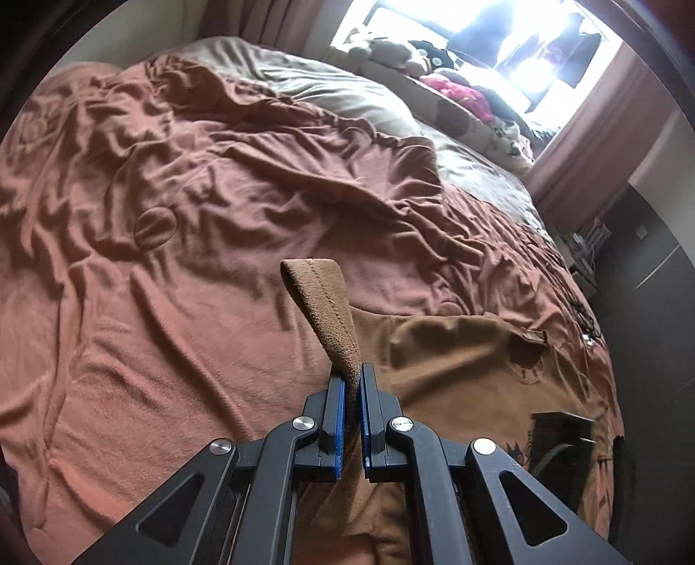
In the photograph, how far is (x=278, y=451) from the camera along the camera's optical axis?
0.219 feet

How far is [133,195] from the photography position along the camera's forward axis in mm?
221

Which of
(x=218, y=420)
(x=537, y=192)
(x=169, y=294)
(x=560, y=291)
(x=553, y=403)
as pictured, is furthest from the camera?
(x=537, y=192)

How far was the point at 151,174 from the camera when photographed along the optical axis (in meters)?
0.234

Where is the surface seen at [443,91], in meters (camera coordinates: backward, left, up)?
(-1.013, -0.488, 1.090)

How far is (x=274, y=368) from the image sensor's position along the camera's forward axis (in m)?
0.221

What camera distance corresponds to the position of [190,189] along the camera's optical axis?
0.258 meters

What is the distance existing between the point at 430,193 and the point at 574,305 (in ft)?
1.791

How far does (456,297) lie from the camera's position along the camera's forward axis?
0.358 metres

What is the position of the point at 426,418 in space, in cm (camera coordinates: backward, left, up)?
(-24.3, -7.8, -11.8)

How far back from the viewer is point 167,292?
21.2 centimetres

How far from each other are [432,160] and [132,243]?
1.741 feet

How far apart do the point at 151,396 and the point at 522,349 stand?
490 millimetres

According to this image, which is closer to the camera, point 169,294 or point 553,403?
point 169,294

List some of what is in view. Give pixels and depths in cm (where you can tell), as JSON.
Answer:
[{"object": "brown T-shirt", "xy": [456, 360], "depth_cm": 29.5}, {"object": "grey-beige duvet", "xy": [347, 92], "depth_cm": 53.1}, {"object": "dark cabinet", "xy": [652, 282]}]

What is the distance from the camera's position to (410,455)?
69 mm

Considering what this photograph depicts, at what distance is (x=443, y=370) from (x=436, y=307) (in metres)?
0.087

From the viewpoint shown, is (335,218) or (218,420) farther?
(335,218)
